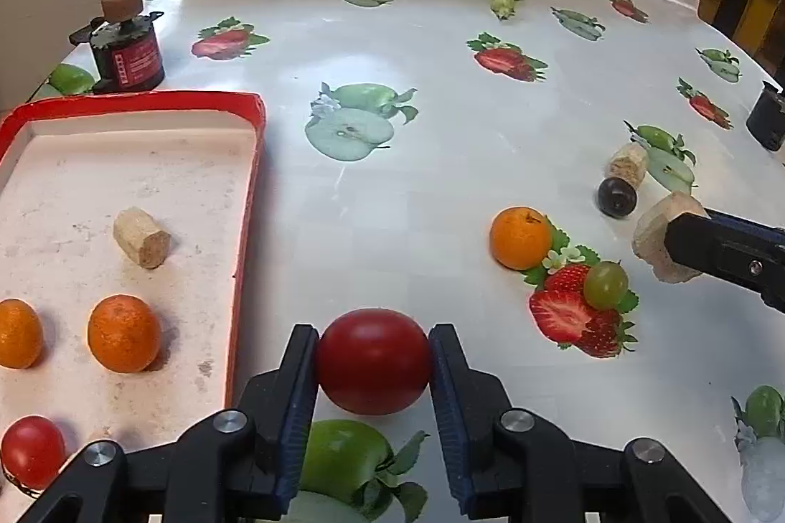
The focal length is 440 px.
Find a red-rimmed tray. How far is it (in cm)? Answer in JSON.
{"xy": [25, 230], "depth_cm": 21.9}
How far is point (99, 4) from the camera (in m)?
1.23
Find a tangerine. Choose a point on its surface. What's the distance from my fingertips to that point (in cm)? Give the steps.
Where the fingertips would meet: pixel (371, 339), depth: about 13.1 cm
Tangerine: pixel (519, 230), depth: about 22.3 cm
Forward = object depth - fingertip depth = 22.3 - 13.1 = 9.2 cm
Right of the fingertips: about 7.8 cm
Down from the fingertips: about -3.1 cm
Straight-line distance = sqrt(forward^2 + right^2 + down^2) = sqrt(9.2^2 + 7.8^2 + (-3.1)^2) = 12.5 cm
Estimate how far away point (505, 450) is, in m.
0.07
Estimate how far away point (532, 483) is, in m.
0.06
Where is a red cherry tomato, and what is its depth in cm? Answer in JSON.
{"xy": [372, 360], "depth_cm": 10.5}
